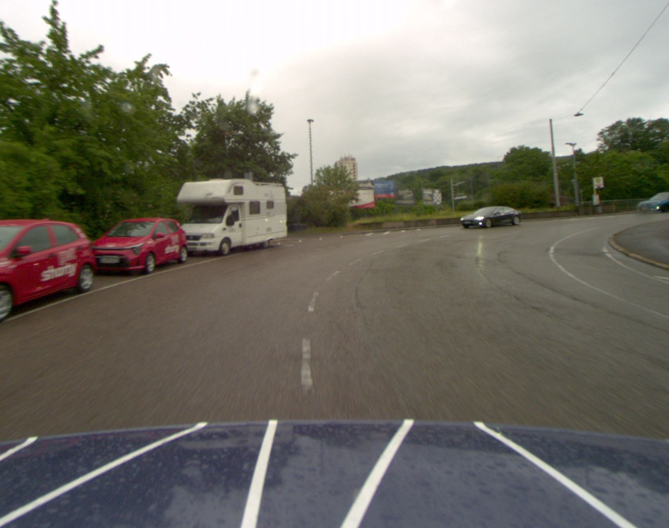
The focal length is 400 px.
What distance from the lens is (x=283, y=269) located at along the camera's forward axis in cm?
1334

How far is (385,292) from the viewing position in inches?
383

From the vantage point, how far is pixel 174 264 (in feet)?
42.0

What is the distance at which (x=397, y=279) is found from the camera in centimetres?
1167

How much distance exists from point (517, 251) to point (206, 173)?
1779 cm

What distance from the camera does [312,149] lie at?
44336mm

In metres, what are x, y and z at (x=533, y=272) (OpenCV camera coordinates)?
(5.86, 0.17, 13.36)

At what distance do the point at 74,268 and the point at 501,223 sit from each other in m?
28.3

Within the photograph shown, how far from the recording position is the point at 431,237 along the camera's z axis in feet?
90.7

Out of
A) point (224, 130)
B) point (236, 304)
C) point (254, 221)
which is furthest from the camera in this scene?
point (224, 130)

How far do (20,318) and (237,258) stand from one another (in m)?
9.06

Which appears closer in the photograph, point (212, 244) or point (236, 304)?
point (236, 304)

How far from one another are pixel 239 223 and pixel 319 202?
17.1 m

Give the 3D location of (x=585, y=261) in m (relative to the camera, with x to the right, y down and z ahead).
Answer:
(8.81, -0.20, 16.11)

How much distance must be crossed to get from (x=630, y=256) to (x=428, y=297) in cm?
1125

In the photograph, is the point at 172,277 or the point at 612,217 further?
the point at 612,217

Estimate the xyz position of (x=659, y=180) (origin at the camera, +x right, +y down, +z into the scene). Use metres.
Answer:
(44.11, -12.04, 62.42)

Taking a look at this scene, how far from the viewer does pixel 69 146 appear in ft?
37.1

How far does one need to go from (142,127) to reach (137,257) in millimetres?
8984

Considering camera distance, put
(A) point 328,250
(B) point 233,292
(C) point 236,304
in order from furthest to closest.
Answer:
1. (A) point 328,250
2. (B) point 233,292
3. (C) point 236,304

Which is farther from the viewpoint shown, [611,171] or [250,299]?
[611,171]

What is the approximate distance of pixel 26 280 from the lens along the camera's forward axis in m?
5.68

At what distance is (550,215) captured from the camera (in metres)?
39.2
